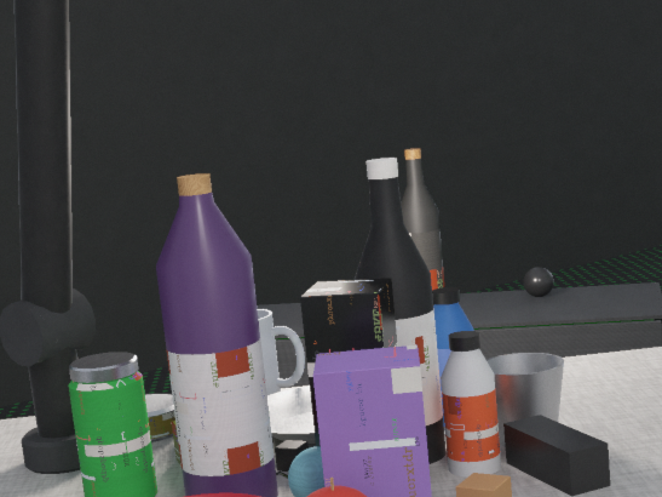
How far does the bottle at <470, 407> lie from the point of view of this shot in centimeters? 119.5 cm.
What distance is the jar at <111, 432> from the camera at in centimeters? 118.9 cm.
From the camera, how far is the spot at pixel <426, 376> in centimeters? 124.4 cm.
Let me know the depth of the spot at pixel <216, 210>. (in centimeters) 115.9 cm.
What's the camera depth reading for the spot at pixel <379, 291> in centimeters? 116.1 cm.
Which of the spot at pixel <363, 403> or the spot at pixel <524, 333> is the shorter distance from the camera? The spot at pixel <363, 403>.
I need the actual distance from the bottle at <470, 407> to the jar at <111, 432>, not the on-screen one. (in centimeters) 33.7 cm.
